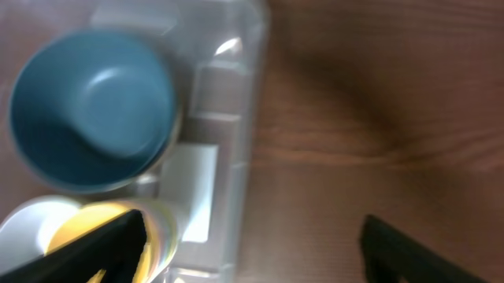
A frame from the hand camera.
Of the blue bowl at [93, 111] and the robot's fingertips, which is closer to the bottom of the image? the robot's fingertips
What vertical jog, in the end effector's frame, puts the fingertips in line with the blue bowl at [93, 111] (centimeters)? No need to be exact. 3 cm down
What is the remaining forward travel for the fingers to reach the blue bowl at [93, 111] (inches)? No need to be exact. 9 in
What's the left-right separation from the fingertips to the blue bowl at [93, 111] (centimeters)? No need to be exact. 20 cm to the left
